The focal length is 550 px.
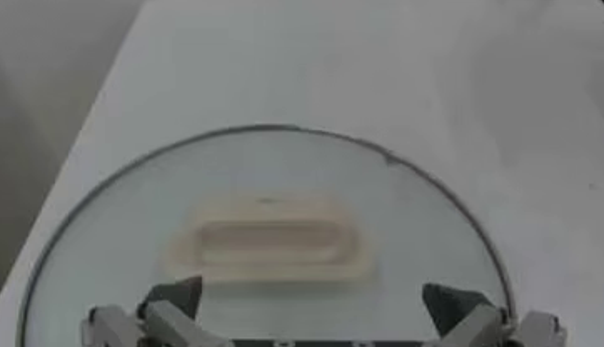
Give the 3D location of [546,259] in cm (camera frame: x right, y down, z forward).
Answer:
(15.4, 5.4, 35.1)

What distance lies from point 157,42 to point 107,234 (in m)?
0.239

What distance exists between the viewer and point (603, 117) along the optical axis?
1.485 feet

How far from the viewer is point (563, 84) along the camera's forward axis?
1.589 feet

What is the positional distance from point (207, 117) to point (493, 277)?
0.244m

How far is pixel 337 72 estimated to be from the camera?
1.612 feet

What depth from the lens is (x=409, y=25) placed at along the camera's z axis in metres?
0.550

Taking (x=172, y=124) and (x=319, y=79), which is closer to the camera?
(x=172, y=124)

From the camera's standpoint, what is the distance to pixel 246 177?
0.387 metres

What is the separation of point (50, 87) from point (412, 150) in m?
0.484

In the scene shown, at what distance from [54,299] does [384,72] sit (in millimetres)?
325

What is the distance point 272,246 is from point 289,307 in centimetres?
4.2

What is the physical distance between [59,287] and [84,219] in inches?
2.07

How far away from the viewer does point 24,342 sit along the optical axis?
295 millimetres

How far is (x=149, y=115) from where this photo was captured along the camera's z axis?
0.443 metres

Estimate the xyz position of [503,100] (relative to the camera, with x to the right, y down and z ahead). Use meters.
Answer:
(0.170, -0.062, 0.468)

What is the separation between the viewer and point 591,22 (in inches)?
22.12

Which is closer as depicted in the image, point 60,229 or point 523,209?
point 60,229

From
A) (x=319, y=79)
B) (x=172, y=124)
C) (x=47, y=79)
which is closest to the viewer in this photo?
(x=172, y=124)

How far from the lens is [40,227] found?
35.3cm

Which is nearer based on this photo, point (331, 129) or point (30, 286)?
point (30, 286)

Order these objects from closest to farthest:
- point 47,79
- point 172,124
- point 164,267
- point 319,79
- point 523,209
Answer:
point 164,267
point 523,209
point 172,124
point 319,79
point 47,79

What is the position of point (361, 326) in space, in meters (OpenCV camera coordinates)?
(0.033, 0.085, 0.309)
